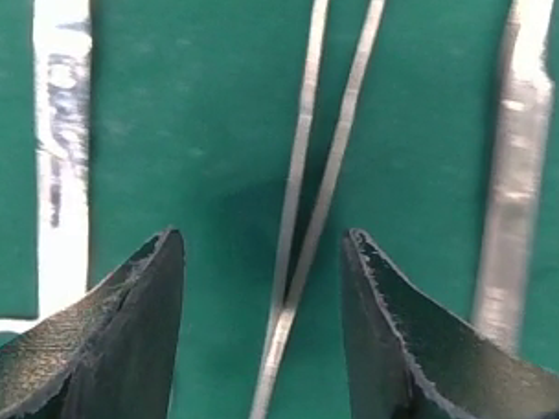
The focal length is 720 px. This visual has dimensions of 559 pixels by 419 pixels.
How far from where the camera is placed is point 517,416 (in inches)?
2.52

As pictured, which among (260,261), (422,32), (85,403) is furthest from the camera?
(260,261)

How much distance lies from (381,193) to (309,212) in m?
0.02

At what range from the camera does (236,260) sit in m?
0.17

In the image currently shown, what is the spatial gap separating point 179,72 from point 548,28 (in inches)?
3.13

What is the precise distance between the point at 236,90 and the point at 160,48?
0.062ft

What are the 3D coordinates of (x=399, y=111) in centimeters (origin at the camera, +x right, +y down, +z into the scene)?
(2.6, -2.1, 15.3)

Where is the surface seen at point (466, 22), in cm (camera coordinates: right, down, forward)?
(3.9, -3.9, 14.6)

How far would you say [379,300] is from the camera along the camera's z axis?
0.345ft

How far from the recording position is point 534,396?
71mm

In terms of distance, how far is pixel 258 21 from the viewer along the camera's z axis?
0.15 meters

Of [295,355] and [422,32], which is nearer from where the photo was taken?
[422,32]

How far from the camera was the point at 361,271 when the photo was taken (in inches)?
4.72

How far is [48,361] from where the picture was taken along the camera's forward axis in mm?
86

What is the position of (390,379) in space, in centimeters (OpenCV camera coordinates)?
(1.3, 1.9, 8.3)

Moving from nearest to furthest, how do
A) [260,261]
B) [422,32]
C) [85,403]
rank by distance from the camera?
[85,403] → [422,32] → [260,261]

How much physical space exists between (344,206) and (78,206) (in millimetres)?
61

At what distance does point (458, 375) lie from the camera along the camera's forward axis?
3.14 inches

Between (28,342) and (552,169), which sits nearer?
(28,342)

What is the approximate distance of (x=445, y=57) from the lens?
14.9cm

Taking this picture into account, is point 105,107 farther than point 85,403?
Yes

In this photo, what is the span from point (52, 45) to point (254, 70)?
0.148ft

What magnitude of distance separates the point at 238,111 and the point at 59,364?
0.275 feet
